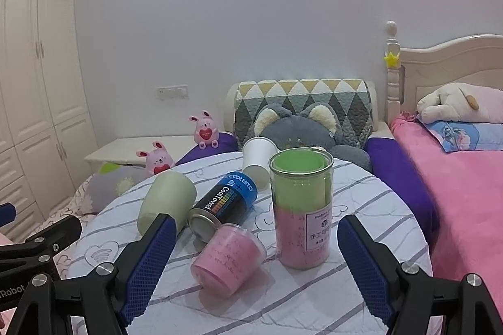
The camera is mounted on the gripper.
Suppose you tipped the photo onto its side so its top edge faced right. Which of the white paper cup near (259, 150) or the pink cup near (234, 253) would sit nearer the right edge?
[A] the white paper cup
[B] the pink cup
A
If you spun the picture half a turn, which of the white paper cup near (259, 150) or the pink cup near (234, 253) would sit higher in the frame?
[A] the white paper cup
[B] the pink cup
B
Assuming they are the same real size, which would fill more of this camera's frame, the pink cup near (234, 253) or the white paper cup near (259, 150)?
[A] the white paper cup
[B] the pink cup
B
